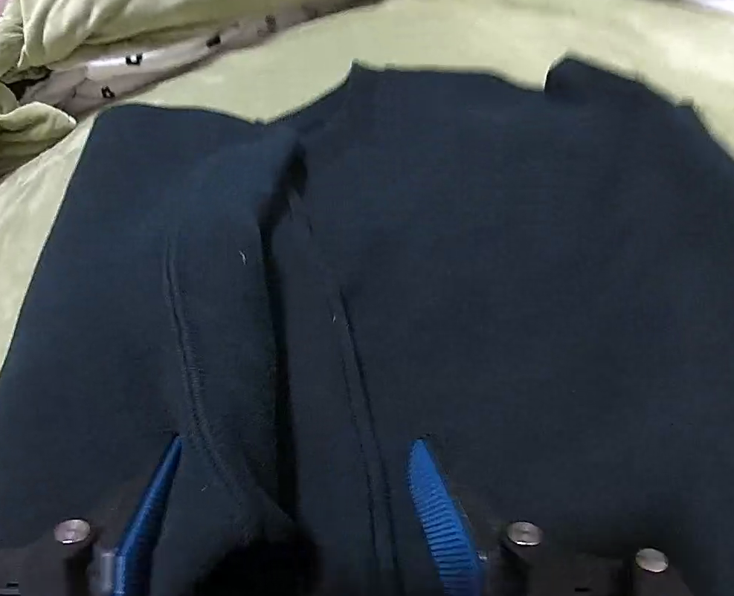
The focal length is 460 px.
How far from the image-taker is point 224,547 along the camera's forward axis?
0.368ft

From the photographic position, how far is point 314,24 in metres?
0.47

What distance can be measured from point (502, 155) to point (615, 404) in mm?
124

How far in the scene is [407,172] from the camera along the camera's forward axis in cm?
21.4

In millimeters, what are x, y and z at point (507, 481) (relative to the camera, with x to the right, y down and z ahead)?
(43, 53, 124)

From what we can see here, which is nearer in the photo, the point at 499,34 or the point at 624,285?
the point at 624,285

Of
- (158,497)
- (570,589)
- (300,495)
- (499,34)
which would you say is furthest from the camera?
(499,34)

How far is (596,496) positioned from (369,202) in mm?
152

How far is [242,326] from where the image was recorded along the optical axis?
158mm

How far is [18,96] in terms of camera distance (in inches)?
20.42

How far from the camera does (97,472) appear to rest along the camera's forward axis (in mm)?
136

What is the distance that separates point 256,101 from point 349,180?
20.3cm

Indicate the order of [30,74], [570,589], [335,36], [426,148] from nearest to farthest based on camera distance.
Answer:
[570,589]
[426,148]
[335,36]
[30,74]

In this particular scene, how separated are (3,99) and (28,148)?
3.76 inches

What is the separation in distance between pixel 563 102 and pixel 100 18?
0.53 meters

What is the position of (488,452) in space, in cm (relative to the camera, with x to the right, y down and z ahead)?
(3.8, 4.6, 13.1)

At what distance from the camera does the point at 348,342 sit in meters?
0.16

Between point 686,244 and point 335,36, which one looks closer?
point 686,244

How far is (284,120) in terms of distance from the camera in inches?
11.28

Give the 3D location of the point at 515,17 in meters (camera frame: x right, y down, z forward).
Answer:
(0.149, -0.264, 0.361)

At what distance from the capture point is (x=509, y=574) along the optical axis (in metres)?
0.07

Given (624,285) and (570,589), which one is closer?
(570,589)

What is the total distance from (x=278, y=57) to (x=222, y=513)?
44.6 cm
